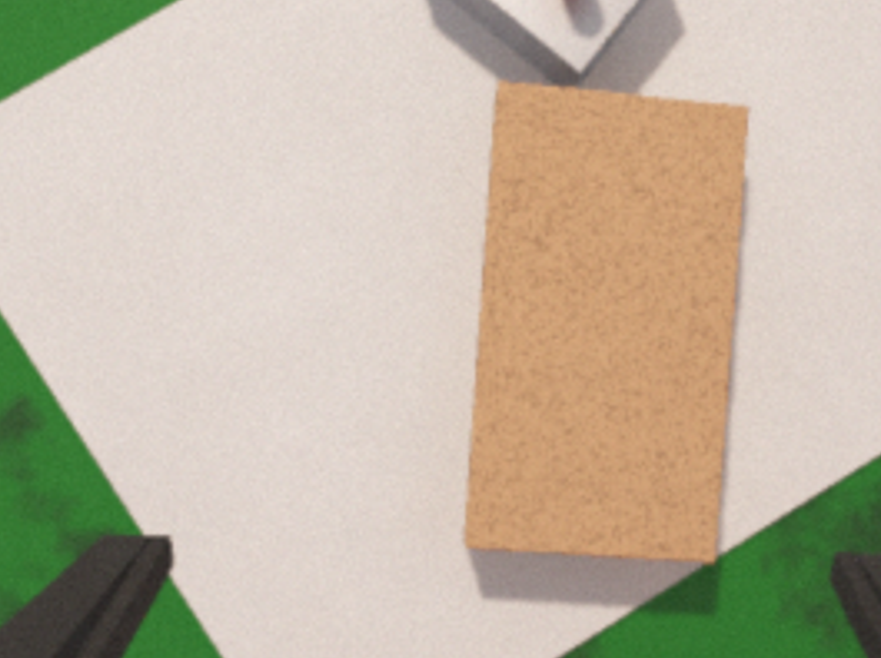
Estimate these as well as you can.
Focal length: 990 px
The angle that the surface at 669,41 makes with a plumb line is 90°.
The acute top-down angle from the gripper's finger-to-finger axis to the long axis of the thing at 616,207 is 88°.
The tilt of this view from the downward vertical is 4°.
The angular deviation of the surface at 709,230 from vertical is 90°.
